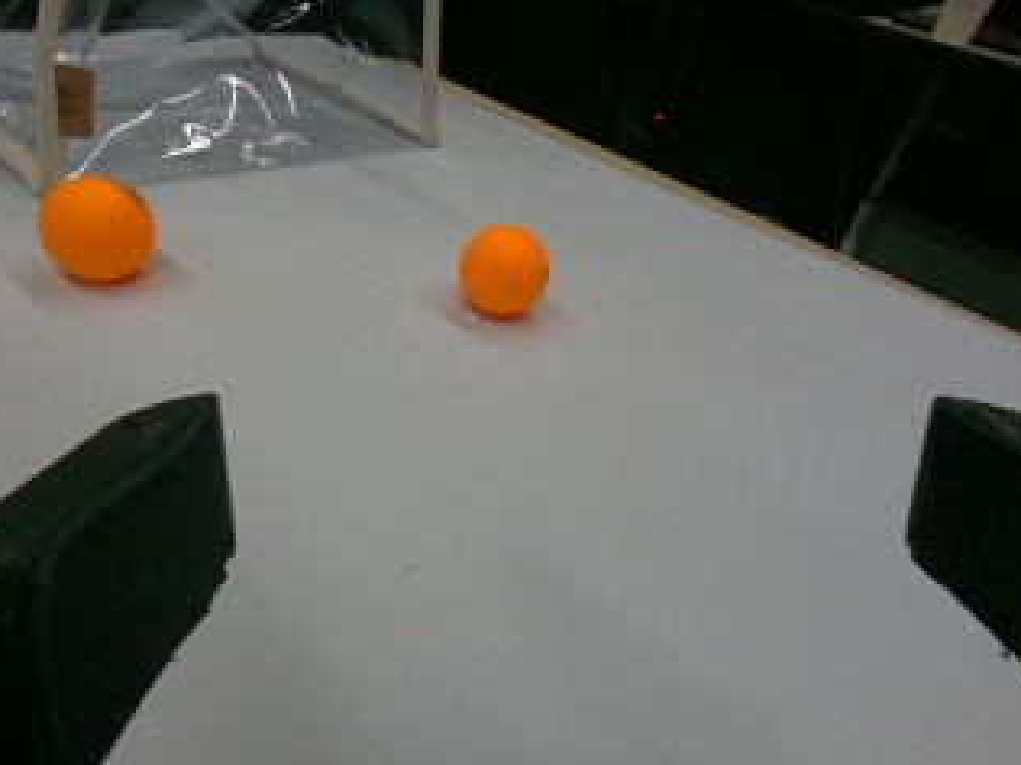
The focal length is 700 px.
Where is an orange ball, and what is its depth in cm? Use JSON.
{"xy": [95, 211], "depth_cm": 25.8}
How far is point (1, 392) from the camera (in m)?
0.219
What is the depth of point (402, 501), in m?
0.216
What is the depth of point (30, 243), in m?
0.290
